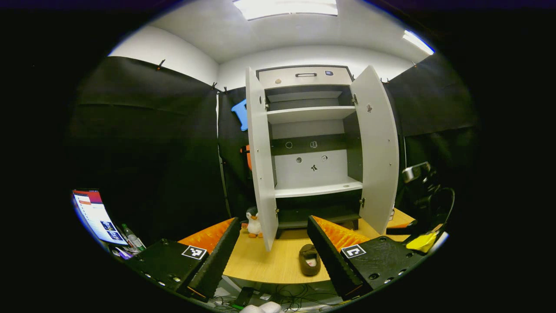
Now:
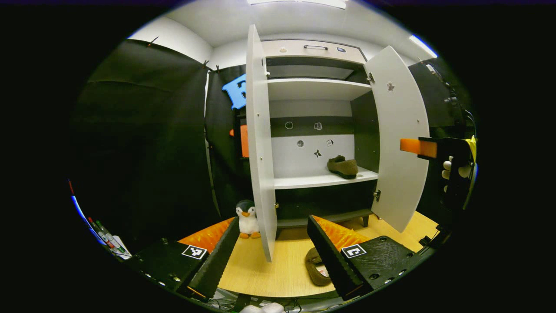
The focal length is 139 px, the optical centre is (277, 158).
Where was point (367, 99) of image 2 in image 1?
[354, 118]
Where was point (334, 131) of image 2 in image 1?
[328, 148]
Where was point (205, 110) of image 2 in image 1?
[218, 130]
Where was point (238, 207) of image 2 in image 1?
[248, 212]
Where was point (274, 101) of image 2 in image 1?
[275, 125]
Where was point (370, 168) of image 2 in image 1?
[358, 179]
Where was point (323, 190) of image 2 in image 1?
[318, 198]
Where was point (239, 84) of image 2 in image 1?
[245, 106]
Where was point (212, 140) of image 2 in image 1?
[225, 156]
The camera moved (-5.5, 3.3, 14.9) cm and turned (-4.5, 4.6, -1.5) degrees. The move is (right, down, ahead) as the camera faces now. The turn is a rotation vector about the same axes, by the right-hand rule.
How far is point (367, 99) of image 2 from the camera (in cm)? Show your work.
Same point in image 1: (354, 118)
Lens distortion: too large to triangulate
Depth by eye: about 48.8 cm
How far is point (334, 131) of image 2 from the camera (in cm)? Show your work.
Same point in image 1: (328, 148)
Lens distortion: too large to triangulate
Depth by eye: about 70.3 cm
